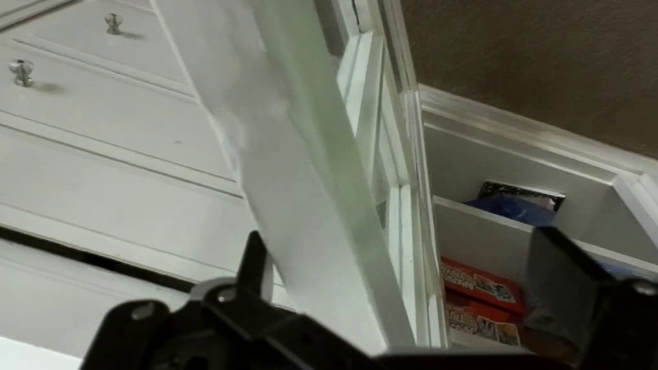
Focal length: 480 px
Find the distance between pixel (216, 249) and the camera.
Answer: 507 mm
Find the distance between pixel (520, 266) and the camera.
Answer: 874 mm
Find the distance between pixel (472, 93) and the camera.
Answer: 1136 mm
Find the distance between pixel (94, 186) and the camera.
Answer: 535 mm
Find the distance between pixel (476, 166) and the camera.
Answer: 1124 mm
Find the distance between pixel (69, 27) and the camera.
Answer: 845 mm
Distance of pixel (416, 23) from the lens?
Answer: 1054 mm
how far between pixel (69, 27) and pixel (472, 93)
Answer: 864 mm
